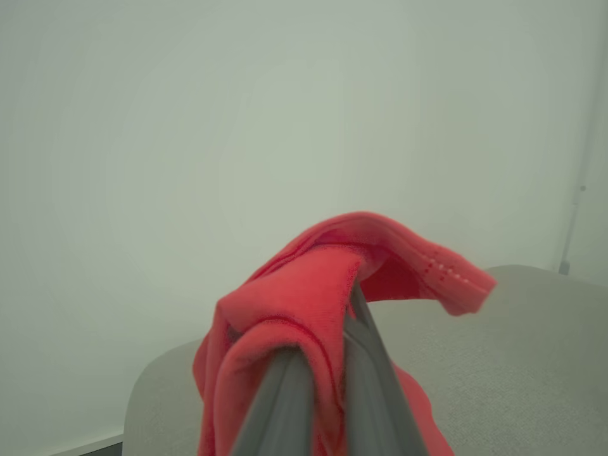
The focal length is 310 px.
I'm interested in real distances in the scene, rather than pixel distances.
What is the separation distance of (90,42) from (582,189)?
4.345ft

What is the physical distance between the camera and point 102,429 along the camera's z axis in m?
0.69

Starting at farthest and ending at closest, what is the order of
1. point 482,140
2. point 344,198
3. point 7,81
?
point 482,140 → point 344,198 → point 7,81

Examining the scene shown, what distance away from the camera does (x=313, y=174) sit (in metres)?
0.76

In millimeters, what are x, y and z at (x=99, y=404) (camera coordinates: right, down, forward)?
(-453, 390, 682)

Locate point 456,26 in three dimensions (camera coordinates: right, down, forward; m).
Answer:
(0.399, -0.526, 0.818)

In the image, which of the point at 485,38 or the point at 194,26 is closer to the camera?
the point at 194,26

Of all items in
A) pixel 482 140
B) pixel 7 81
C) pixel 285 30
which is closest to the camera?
pixel 7 81

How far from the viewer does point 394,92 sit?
2.604 feet

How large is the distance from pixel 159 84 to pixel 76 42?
0.13m

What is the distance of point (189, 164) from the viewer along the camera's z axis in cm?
65.4

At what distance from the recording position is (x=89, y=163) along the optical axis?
0.59 meters

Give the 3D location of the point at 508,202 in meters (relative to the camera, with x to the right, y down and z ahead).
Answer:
(0.746, -0.096, 1.097)

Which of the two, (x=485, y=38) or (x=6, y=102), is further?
(x=485, y=38)

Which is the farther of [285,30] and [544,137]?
[544,137]

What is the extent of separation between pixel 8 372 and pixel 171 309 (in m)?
0.31

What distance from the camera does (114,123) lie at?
1.936 feet

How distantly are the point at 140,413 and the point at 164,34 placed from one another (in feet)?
2.04

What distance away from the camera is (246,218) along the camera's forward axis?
726 mm

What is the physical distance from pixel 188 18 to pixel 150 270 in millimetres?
483

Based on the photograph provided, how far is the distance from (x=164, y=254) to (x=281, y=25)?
0.53 m

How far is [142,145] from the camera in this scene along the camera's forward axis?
2.020 feet

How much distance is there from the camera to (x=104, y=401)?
68.5 centimetres
